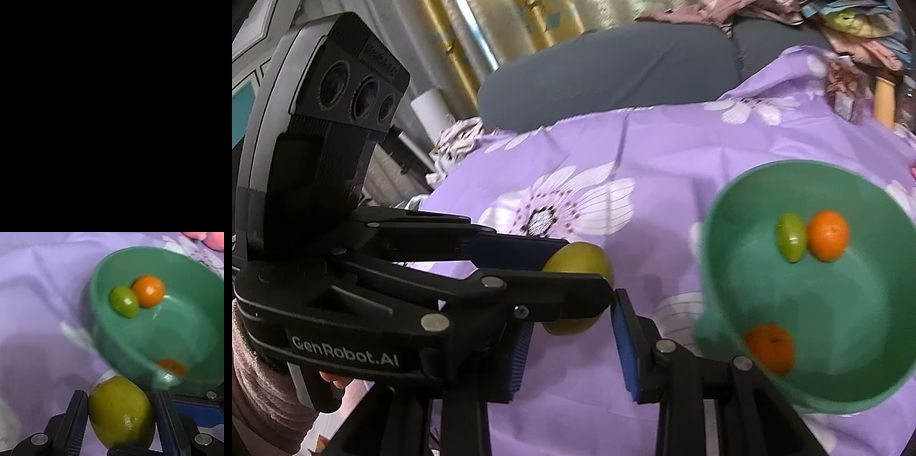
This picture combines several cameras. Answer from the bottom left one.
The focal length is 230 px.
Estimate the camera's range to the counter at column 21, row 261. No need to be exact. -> That's 30 cm.
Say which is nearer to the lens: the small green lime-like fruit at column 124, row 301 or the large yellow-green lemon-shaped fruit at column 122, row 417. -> The closer one is the large yellow-green lemon-shaped fruit.
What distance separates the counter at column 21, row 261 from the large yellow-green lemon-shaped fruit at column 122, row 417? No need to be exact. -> About 29 cm.
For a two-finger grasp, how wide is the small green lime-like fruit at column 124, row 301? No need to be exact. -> About 4 cm across.
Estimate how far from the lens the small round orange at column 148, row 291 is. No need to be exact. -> I'd say 31 cm.
